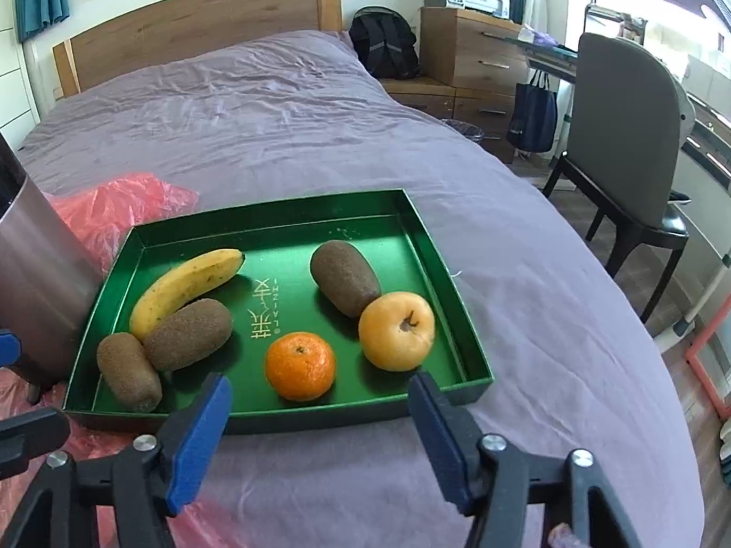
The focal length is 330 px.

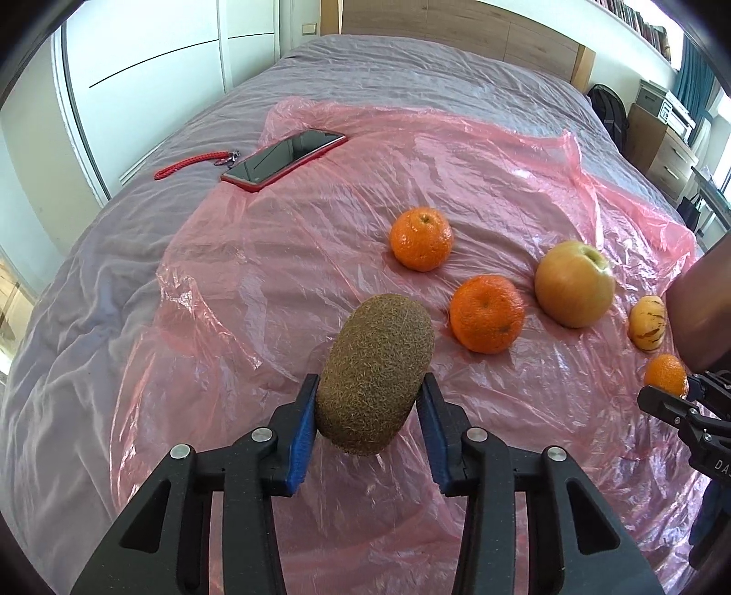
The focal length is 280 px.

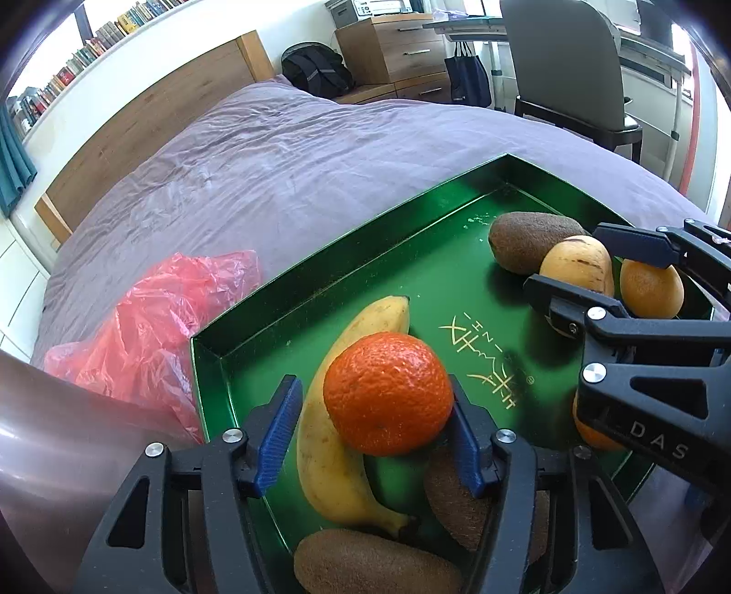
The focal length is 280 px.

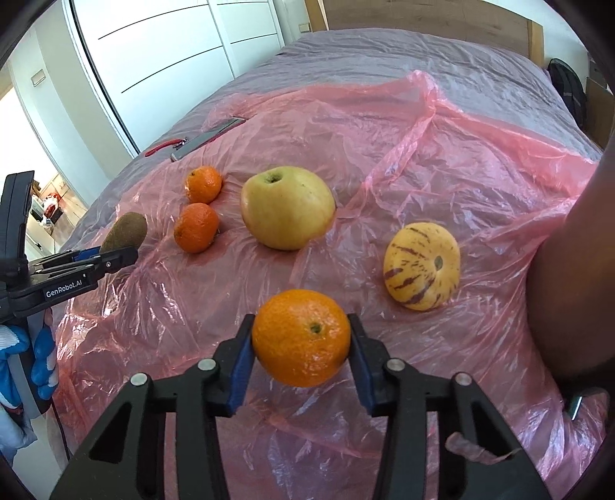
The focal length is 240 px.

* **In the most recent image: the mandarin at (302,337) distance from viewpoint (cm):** 9.2
